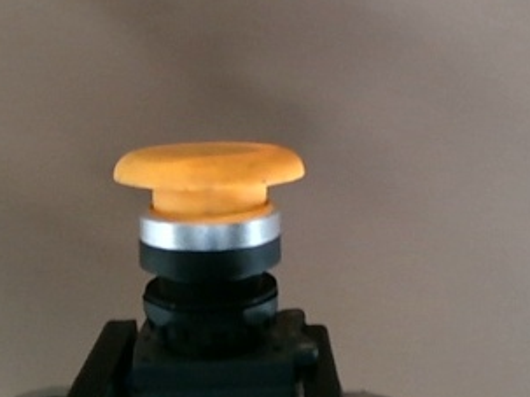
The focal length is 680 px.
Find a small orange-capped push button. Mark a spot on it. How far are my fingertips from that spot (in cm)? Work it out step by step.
Where the fingertips would meet: at (220, 364), depth: about 16.4 cm
Small orange-capped push button: at (203, 181), depth: about 12.9 cm
Forward = object depth - fingertip depth = 12.9 - 16.4 = -3.5 cm
Right of the fingertips: about -0.1 cm
Down from the fingertips: about -4.8 cm
Distance = sqrt(forward^2 + right^2 + down^2) = sqrt((-3.5)^2 + (-0.1)^2 + (-4.8)^2) = 5.9 cm
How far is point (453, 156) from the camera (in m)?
0.303
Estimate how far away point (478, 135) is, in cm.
30.0
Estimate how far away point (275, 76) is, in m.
0.292
